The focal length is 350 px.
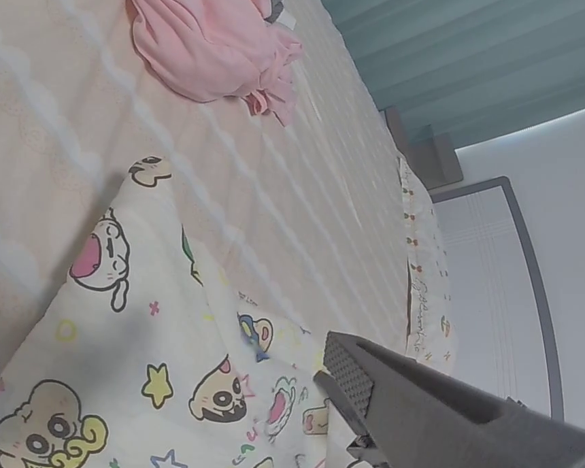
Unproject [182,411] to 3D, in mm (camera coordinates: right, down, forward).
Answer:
(-52, 98, 179)

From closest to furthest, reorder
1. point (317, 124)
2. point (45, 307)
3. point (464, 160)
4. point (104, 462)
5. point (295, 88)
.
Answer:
point (104, 462) → point (45, 307) → point (295, 88) → point (317, 124) → point (464, 160)

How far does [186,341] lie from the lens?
198 millimetres

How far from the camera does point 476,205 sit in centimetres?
166.0

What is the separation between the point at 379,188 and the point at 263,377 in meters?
0.812

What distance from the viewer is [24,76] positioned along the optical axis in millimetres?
149

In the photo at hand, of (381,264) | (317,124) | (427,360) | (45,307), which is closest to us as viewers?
(45,307)

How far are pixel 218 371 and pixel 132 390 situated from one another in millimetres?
71

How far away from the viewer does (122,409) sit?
0.469 feet

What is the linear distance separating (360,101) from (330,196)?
657mm

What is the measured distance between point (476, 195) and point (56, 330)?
185.5 cm

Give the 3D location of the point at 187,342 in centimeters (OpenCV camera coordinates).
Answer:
(-5.7, 6.4, 19.7)

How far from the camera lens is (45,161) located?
0.160 metres

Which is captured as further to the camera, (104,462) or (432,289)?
(432,289)

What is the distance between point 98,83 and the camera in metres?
0.204

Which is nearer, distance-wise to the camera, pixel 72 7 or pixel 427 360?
pixel 72 7

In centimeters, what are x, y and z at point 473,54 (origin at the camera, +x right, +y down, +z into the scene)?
(88.7, -75.7, 151.3)

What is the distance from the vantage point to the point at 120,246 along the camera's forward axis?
16.7 centimetres

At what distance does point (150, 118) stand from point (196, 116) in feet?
0.208

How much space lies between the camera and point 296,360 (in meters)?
0.339

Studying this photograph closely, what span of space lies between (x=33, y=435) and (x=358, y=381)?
124mm

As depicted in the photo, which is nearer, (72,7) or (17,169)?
(17,169)

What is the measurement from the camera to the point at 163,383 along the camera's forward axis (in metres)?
0.171
